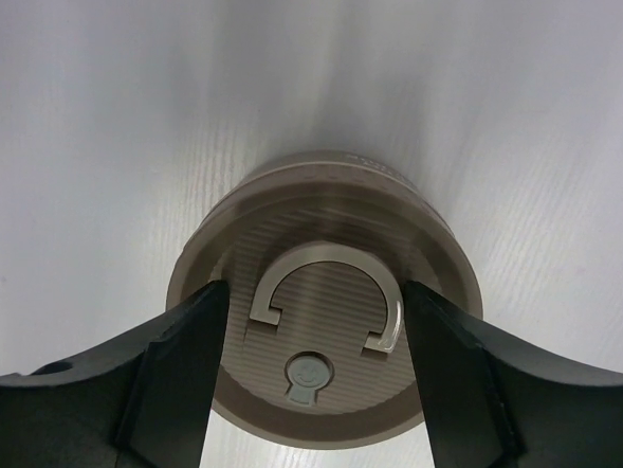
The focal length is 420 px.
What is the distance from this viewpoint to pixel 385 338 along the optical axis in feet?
0.465

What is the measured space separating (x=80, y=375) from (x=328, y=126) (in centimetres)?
14.3

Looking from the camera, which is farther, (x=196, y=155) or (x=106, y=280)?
(x=106, y=280)

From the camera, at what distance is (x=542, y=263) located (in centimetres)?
20.3

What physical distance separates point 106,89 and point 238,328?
0.123 metres

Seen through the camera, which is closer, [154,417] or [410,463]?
[154,417]

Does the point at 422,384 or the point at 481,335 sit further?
the point at 422,384

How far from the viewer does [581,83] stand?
6.77 inches

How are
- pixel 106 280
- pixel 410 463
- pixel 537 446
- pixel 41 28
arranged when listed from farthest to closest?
1. pixel 410 463
2. pixel 106 280
3. pixel 41 28
4. pixel 537 446

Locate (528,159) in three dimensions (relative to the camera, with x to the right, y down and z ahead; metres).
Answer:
(0.098, -0.034, 0.185)

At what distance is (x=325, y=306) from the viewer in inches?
5.45

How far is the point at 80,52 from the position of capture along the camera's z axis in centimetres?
17.9

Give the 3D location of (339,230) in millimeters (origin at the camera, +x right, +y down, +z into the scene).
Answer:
(9, -1, 135)

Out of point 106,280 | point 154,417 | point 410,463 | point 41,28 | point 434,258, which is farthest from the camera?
point 410,463

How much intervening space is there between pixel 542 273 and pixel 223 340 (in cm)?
16.0

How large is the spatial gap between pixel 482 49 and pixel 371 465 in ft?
0.797

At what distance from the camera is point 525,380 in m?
0.064

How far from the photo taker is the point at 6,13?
17.5 cm

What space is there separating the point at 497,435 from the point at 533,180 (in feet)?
0.486

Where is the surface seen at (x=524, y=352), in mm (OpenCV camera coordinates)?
(43, 24, 83)

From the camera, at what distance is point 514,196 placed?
19.1 cm

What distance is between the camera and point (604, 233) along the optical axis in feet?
0.642

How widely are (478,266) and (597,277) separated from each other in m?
0.061
